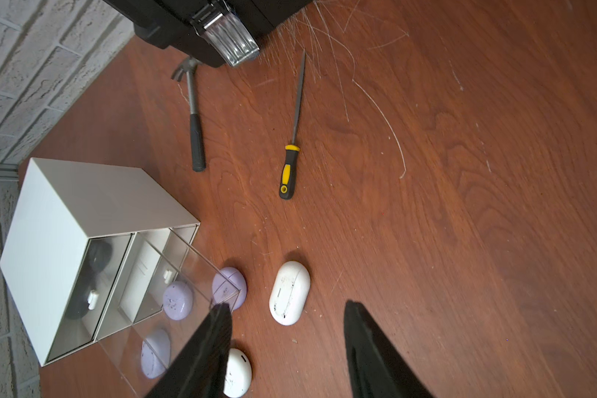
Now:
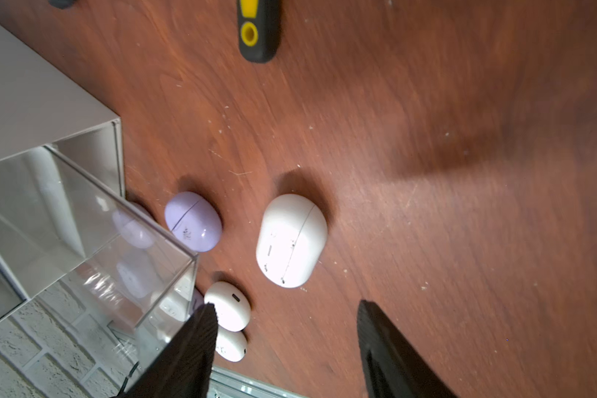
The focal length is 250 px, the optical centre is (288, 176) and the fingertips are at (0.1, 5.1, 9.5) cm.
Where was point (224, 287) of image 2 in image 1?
[236, 350]
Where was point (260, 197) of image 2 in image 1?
[274, 268]
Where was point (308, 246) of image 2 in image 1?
[300, 286]
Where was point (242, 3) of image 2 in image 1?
[282, 179]
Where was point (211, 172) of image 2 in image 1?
[248, 254]
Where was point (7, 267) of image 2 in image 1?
[107, 304]
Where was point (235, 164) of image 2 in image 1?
[263, 248]
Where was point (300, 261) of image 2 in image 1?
[295, 297]
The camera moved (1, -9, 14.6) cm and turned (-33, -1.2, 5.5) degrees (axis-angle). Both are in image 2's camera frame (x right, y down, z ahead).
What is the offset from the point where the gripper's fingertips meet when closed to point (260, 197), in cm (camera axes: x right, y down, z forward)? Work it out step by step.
In image 1: (274, 268)
Lens distortion: small, but non-square pixels can throw off triangulation
Depth ≈ 16.7 cm
Right of the camera = (x − centre x) × depth ÷ focal length = (260 − 288) × 16.7 ÷ 250 = -1.9 cm
Down from the camera = (y − centre y) × depth ÷ focal length = (197 − 176) × 16.7 ÷ 250 = 1.4 cm
From the fingertips = (right, down, depth) − fingertips = (-1.9, 1.4, 16.7) − (0.1, 5.1, 9.5) = (-2.0, -3.7, 7.2) cm
Would the fingertips close on that exact spot? no
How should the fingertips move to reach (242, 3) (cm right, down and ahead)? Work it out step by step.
In image 1: (282, 179)
Lens distortion: small
Without the rotation = (282, 179) rotated by (33, 1.2, -5.5) degrees = (279, 19)
Shift in x = 279 − 242 = 37 px
Pixels from centre = 279 − 288 = -9 px
Depth = (focal length × move right − pixels from centre × move ahead) ÷ shift = (250 × 1 − (-9) × 14.6) ÷ 37 = (250 − (-131.4)) ÷ 37 = 381.4 ÷ 37 = 10.3 cm
Right of the camera ≈ -1.9 cm
Down from the camera ≈ -6.7 cm
From the fingertips = (right, down, depth) − fingertips = (-1.9, -6.7, 10.3) − (0.1, 5.1, 9.5) = (-2.0, -11.8, 0.8) cm
Would the fingertips close on that exact spot? no
